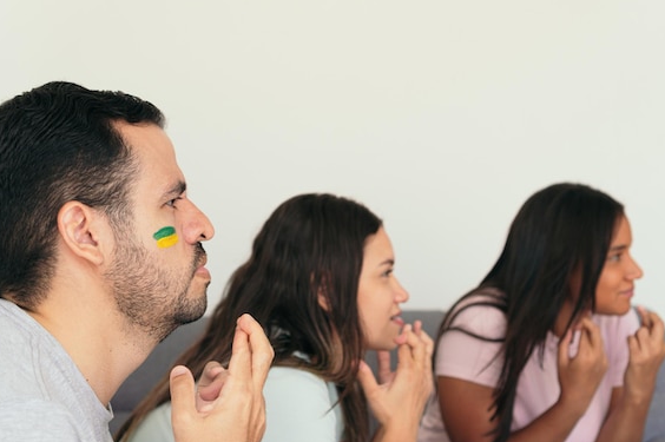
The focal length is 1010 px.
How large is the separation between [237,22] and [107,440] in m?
1.78

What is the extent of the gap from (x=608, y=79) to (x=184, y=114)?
1.33m

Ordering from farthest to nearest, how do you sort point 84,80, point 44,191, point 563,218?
point 84,80 > point 563,218 > point 44,191

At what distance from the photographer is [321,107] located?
2.88m

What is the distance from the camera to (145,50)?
108 inches

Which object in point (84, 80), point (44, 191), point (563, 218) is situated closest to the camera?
point (44, 191)

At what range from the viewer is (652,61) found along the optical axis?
3166mm

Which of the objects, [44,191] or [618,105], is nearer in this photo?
[44,191]

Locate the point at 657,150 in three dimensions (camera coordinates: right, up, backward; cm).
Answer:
(102, 22, -315)

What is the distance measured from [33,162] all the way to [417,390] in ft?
3.04

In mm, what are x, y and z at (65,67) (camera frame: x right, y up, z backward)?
(-708, 406, -2681)

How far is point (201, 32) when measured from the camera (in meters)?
2.78

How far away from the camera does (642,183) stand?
3.15 metres

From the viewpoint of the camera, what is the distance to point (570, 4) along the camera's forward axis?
3096mm

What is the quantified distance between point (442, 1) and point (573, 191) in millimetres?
948

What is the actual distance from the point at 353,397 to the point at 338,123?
118 centimetres

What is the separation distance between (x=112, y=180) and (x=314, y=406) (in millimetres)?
622

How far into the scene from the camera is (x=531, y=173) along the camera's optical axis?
10.0ft

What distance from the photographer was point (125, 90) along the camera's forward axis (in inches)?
107

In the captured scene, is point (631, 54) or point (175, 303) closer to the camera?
point (175, 303)

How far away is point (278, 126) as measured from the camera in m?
2.84

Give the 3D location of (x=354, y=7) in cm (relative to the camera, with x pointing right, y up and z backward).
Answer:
(6, 62, -292)

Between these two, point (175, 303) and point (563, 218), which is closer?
point (175, 303)
